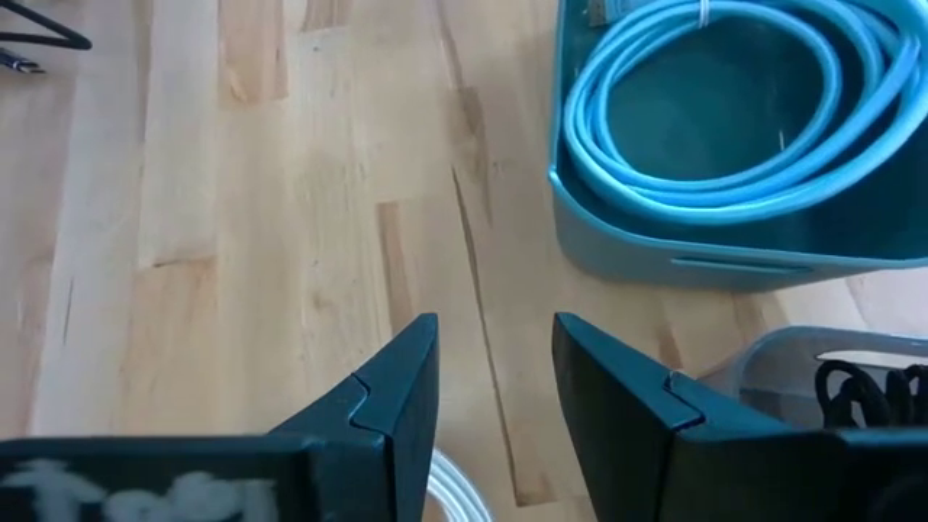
(1) For a straight-on approach to the blue bin at (682, 247), what lateral and vertical repositioning does the gripper need first, in meters? A rough figure will do. Format: JSON Use signs: + is right and up.
Solution: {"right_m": 0.06, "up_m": 0.00}
(2) The blue bin at (682, 247): still ahead of the fingertips after they advance 0.03 metres in the direction they face? Format: JSON
Solution: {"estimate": true}
